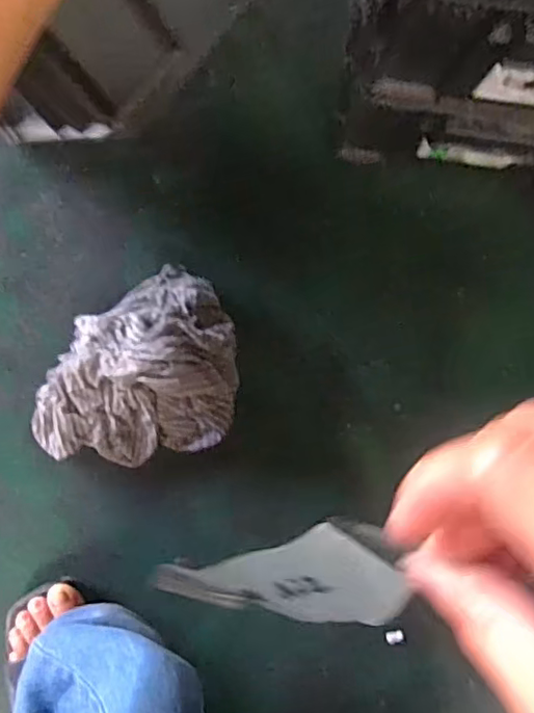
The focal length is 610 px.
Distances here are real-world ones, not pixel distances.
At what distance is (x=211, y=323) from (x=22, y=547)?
26.7 cm

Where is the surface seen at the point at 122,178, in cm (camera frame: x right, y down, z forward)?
(-13.1, -15.9, 55.3)

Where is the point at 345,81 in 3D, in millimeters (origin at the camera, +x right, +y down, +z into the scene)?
(63, -229, 554)

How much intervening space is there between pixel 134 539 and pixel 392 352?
29.2 centimetres

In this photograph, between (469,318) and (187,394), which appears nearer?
(187,394)

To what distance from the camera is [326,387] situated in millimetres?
561

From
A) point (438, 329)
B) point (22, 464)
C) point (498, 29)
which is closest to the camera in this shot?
point (498, 29)

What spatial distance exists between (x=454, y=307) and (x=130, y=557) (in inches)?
14.95

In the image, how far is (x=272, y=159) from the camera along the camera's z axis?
561 mm

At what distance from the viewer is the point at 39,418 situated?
0.50 metres

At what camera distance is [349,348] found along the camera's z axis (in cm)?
56.1

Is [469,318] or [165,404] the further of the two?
[469,318]

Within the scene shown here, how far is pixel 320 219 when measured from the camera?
56.7 centimetres

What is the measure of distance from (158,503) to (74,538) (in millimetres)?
83

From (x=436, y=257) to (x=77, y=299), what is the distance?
0.33m

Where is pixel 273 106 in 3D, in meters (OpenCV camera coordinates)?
(0.003, -0.212, 0.552)

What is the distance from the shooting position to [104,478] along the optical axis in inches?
21.21

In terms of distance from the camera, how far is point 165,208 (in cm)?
56.0

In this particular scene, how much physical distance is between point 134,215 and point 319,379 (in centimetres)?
22.3

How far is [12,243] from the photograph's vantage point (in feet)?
1.75

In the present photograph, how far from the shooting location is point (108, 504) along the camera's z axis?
539 millimetres

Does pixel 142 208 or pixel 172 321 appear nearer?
pixel 172 321

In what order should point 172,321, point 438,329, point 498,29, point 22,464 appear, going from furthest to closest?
point 438,329 → point 22,464 → point 172,321 → point 498,29
